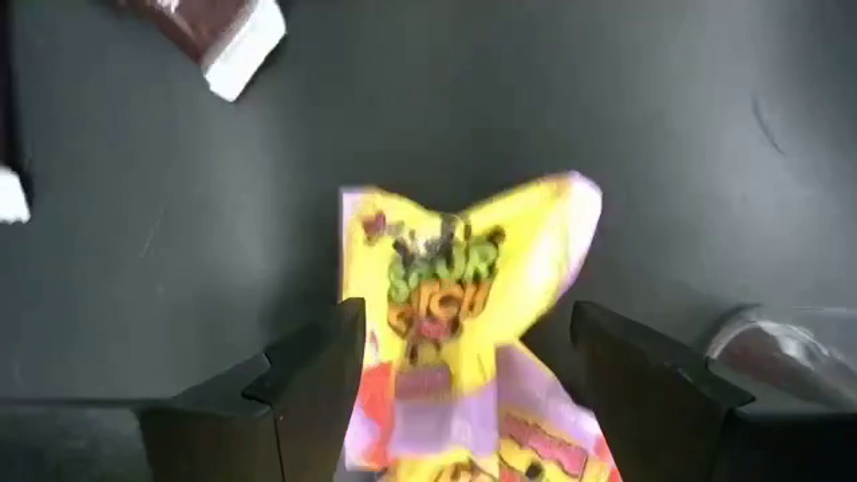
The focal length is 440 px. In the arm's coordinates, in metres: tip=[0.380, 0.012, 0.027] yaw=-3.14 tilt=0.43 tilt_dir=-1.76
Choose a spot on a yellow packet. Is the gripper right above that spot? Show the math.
Yellow packet: at (454, 308)
Where the gripper would land: (472, 320)
Gap right in the picture: about -0.006 m
Gap up in the picture: about 0.003 m
Picture right, in the arm's axes = (cos(yaw), sin(yaw)) = (cos(-3.14), sin(-3.14)) = (-1.000, -0.002)
Picture up, in the arm's axes = (-sin(yaw), cos(yaw)) = (0.002, -1.000)
Move = gap right * picture right + gap up * picture up = -0.006 * (-1.000, -0.002) + 0.003 * (0.002, -1.000) = (0.006, -0.003) m
Target = tip + move = (0.380, 0.012) + (0.006, -0.003) = (0.386, 0.009) m
Length of the move = sqrt(0.006^2 + (-0.003)^2) = 0.007 m
Lined up (within 0.02 m)? 0.007 < 0.02, so yes
